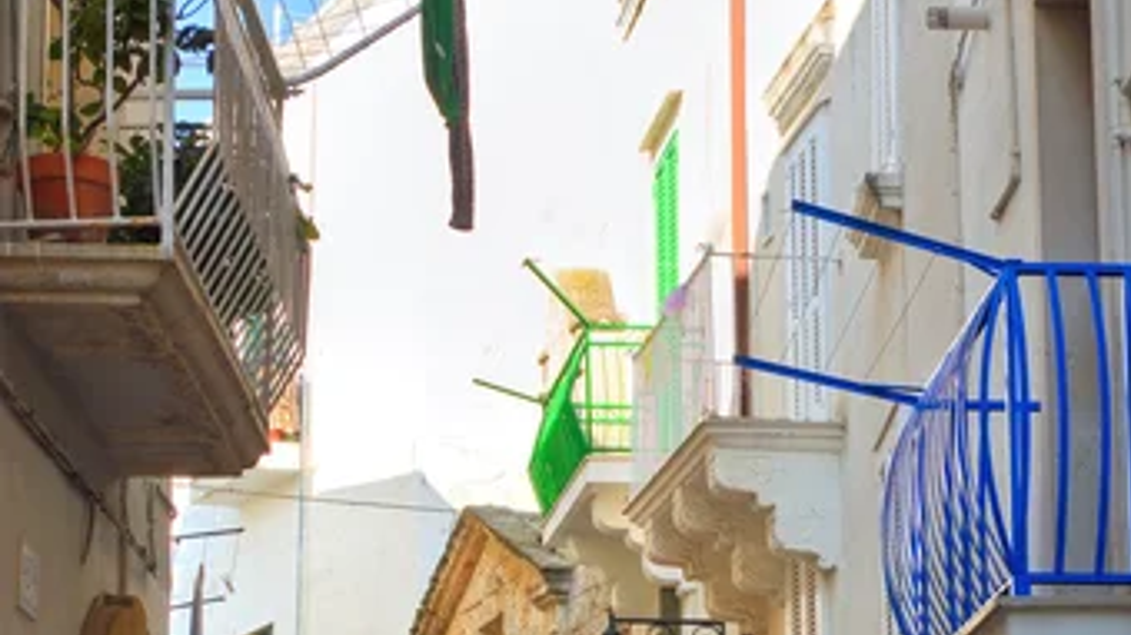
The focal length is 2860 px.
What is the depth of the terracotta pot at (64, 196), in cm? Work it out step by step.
Edges: (77, 153), (77, 239)
Physical span ≈ 22.3 cm
Apparent span = 239 - 153 = 86 px
Distance from the camera = focal length × physical span / apparent span = 2860 × 22.3 / 86 = 741.6 cm
